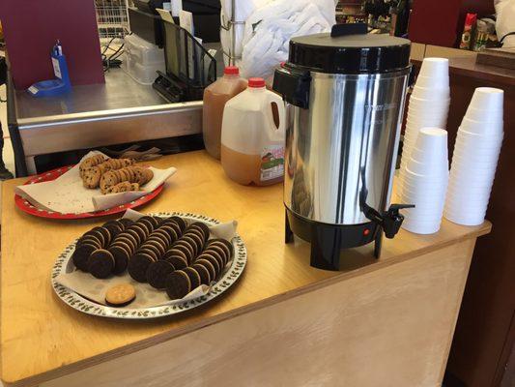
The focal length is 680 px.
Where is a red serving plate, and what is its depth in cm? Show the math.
Location: (76, 216)
Edges: (14, 196), (157, 194)
Size in pixels = √((157 - 14)² + (196 - 194)²) = 143 px
Actual size ≈ 32.1 cm
Depth = focal length × actual size / size in pixels = 680 × 32.1 / 143 = 152.6 cm
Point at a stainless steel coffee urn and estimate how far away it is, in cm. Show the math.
Location: (343, 138)
Edges: (335, 268), (349, 24)
Size in pixels = √((349 - 335)² + (268 - 24)²) = 244 px
Actual size ≈ 43.1 cm
Depth = focal length × actual size / size in pixels = 680 × 43.1 / 244 = 120.1 cm
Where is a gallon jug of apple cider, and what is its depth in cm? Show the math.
Location: (253, 136)
Edges: (253, 183), (254, 78)
Size in pixels = √((254 - 253)² + (183 - 78)²) = 105 px
Actual size ≈ 24.8 cm
Depth = focal length × actual size / size in pixels = 680 × 24.8 / 105 = 160.6 cm
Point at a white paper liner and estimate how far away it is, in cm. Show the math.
Location: (142, 290)
Edges: (65, 286), (233, 236)
Size in pixels = √((233 - 65)² + (286 - 236)²) = 175 px
Actual size ≈ 32.0 cm
Depth = focal length × actual size / size in pixels = 680 × 32.0 / 175 = 124.3 cm
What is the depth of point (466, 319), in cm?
185.2
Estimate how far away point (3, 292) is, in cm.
124.6
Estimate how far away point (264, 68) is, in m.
1.958
